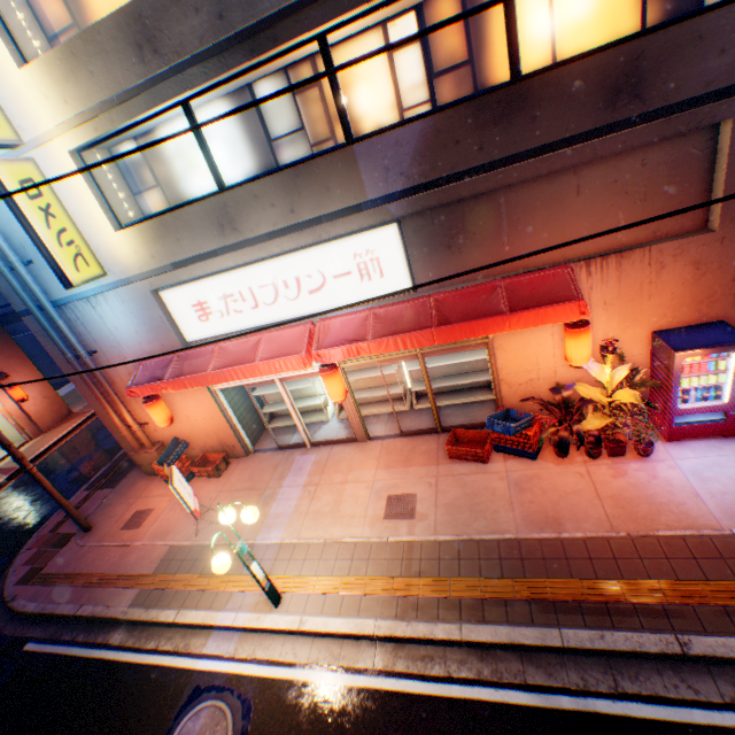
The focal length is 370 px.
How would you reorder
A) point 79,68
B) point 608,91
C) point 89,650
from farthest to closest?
point 89,650 > point 79,68 > point 608,91

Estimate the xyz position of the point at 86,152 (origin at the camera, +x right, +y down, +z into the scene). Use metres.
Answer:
(-5.78, -4.44, 7.57)

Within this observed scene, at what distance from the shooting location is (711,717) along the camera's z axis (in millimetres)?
4254

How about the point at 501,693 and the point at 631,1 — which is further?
the point at 631,1

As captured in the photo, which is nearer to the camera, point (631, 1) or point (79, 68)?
point (631, 1)

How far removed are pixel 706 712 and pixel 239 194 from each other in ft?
33.8

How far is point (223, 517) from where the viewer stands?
20.2 feet

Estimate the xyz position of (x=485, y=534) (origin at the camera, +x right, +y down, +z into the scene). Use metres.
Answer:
(2.17, 3.08, 6.78)

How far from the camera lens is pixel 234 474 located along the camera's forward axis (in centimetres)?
1062

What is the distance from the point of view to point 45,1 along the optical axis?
7086 mm

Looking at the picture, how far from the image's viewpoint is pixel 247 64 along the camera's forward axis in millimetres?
6164

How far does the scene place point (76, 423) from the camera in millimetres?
18078

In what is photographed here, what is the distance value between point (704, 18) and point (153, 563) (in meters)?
13.8

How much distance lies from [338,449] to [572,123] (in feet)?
28.1

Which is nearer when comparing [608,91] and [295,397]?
[608,91]

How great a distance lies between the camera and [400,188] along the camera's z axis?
21.9 ft

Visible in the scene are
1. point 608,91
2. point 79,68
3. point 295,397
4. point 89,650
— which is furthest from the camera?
point 295,397

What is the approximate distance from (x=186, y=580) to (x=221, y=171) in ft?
29.2

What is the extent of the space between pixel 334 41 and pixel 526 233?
4.82m

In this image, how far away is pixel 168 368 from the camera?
30.5ft

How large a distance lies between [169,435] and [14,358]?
1231 centimetres

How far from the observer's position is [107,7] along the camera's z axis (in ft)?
22.8

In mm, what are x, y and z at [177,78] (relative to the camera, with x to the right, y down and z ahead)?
(-3327, -5056, 6434)
